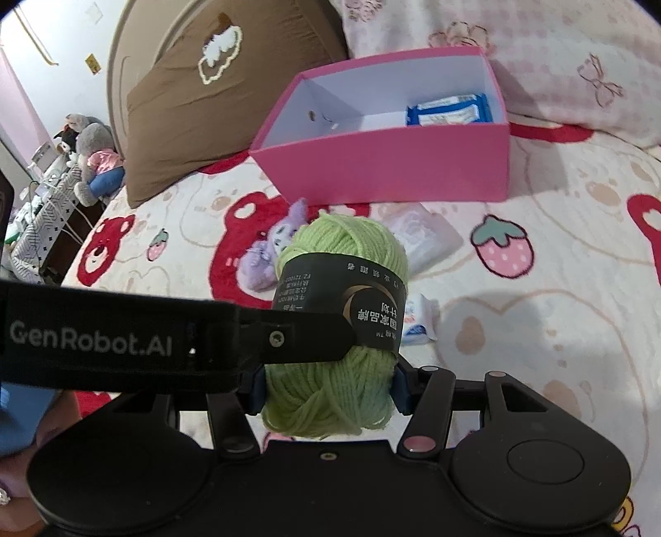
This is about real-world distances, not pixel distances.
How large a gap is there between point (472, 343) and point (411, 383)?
148mm

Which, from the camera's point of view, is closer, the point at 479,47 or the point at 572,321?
the point at 572,321

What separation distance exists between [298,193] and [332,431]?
28.8cm

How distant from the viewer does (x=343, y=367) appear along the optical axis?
0.10 meters

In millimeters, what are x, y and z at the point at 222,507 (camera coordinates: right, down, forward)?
(-17, 36, 38)

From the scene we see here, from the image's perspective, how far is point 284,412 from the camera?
10.3cm

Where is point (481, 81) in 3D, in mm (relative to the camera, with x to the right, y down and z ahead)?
(197, -261, 294)

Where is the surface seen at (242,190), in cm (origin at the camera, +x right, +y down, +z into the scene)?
(-13.0, -14.4, 44.1)

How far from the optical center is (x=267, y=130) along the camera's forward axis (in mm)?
316

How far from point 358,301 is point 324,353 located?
0.082ft

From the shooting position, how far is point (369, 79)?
345 millimetres

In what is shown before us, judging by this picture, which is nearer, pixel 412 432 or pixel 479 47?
pixel 412 432

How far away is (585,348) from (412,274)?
0.17 meters

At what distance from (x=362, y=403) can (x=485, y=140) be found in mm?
223

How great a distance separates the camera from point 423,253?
262 mm

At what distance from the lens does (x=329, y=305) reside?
4.32 inches

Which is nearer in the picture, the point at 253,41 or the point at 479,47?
the point at 479,47

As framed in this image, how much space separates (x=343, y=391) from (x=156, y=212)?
1.936 feet

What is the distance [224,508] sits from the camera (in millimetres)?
38

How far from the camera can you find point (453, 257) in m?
0.26

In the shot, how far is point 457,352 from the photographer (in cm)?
21.8

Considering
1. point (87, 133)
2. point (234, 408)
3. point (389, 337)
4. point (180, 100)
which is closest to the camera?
point (234, 408)

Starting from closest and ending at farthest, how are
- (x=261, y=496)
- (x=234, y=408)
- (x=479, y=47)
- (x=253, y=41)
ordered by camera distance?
(x=261, y=496), (x=234, y=408), (x=479, y=47), (x=253, y=41)
